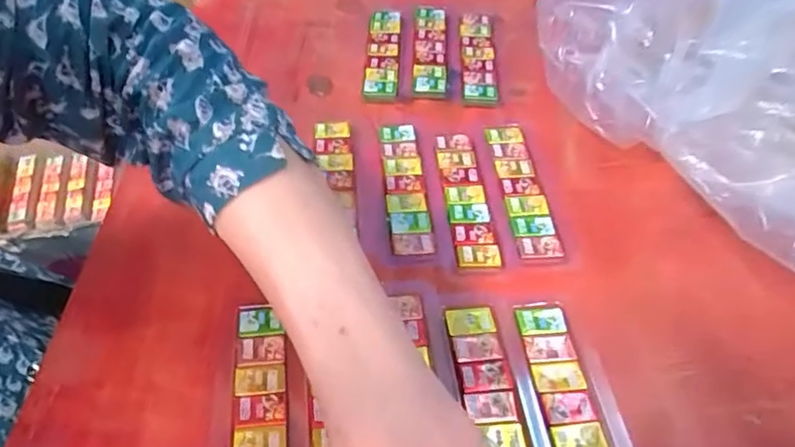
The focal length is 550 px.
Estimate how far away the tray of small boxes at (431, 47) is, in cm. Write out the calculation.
Edges: (430, 7), (429, 98)
Real size ≈ 7.5 cm
Apparent size = √((430 - 429)² + (98 - 7)²) = 91 px
Distance from the camera = focal length · real size / apparent size = 550 · 7.5 / 91 = 45.3 cm
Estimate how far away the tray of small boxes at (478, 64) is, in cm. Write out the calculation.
Edges: (475, 13), (481, 105)
Real size ≈ 7.5 cm
Apparent size = √((481 - 475)² + (105 - 13)²) = 92 px
Distance from the camera = focal length · real size / apparent size = 550 · 7.5 / 92 = 44.8 cm
